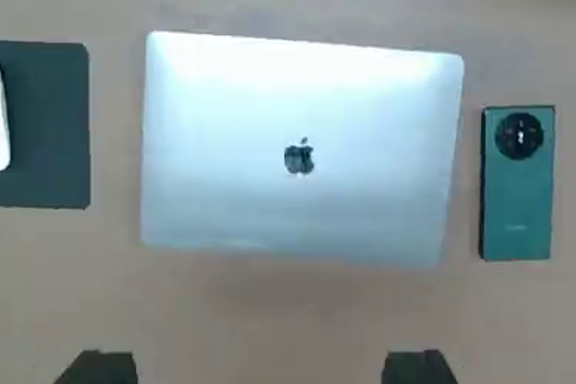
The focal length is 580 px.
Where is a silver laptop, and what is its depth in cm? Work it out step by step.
Pixel: (307, 149)
Opposite edges: (144, 137), (452, 161)
Size in the image = √((452 - 144)² + (161 - 137)²) = 309 px
Actual size ≈ 30.2 cm
Distance from the camera = focal length · actual size / size in the image = 580 · 30.2 / 309 = 56.7 cm
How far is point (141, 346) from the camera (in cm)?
60.0
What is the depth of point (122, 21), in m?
0.55
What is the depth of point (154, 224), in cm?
57.0
